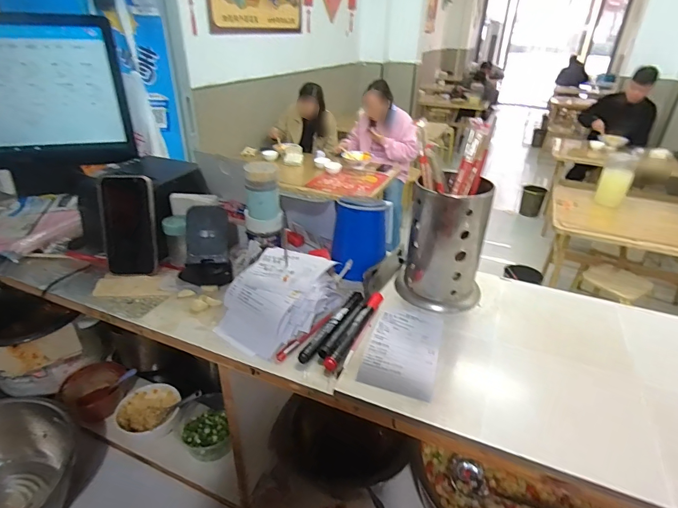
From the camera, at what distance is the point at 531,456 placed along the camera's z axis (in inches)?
14.13

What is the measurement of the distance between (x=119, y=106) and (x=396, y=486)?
0.800 meters

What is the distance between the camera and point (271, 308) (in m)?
0.494

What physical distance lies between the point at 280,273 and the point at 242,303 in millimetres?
60

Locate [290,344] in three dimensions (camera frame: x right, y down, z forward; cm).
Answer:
(-5.9, 10.8, 48.7)

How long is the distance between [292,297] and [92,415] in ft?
1.768

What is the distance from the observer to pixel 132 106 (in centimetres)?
121.8

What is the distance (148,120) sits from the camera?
50.09 inches

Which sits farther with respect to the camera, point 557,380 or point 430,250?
point 430,250

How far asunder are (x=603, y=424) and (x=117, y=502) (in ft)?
2.360

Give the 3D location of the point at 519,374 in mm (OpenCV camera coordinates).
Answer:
(205, 136, 458)

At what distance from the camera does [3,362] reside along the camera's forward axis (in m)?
0.702

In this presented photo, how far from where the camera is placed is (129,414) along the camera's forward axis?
0.750 m

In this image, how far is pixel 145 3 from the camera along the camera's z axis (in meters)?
1.144

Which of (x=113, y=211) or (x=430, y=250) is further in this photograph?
(x=113, y=211)

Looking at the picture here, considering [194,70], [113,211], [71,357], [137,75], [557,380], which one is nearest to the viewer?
[557,380]

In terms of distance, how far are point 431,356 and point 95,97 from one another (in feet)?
2.300

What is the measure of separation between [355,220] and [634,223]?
241.2 cm

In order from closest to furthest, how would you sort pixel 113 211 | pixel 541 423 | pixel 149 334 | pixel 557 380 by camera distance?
pixel 541 423, pixel 557 380, pixel 149 334, pixel 113 211

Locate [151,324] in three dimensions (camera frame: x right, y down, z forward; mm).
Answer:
(-241, 90, 522)

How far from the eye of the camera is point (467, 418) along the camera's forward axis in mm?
398

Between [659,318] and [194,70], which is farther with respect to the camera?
[194,70]

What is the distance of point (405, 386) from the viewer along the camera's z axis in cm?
42.4
